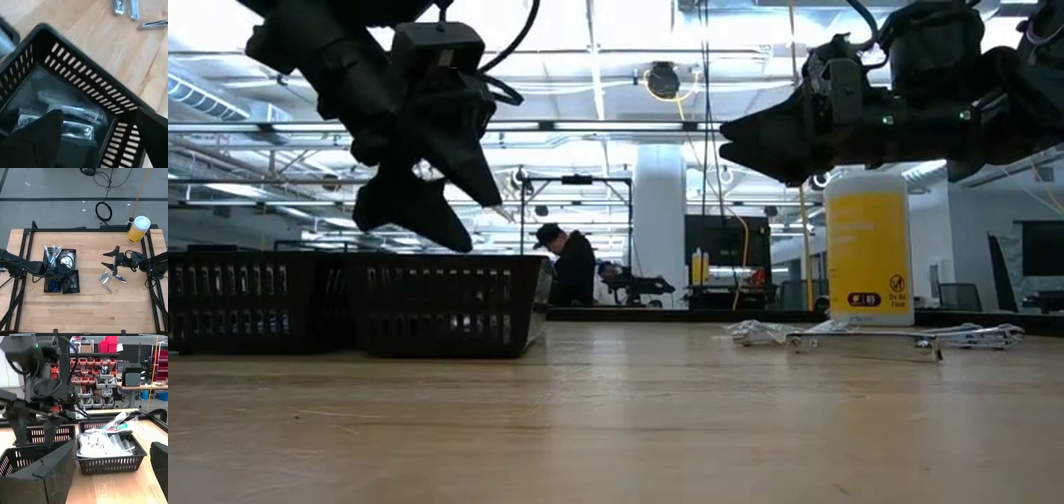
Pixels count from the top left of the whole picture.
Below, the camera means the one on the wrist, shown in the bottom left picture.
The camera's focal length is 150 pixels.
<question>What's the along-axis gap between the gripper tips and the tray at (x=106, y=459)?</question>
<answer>17.6 centimeters.</answer>
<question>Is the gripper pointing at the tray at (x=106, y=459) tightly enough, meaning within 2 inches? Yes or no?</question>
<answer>No.</answer>
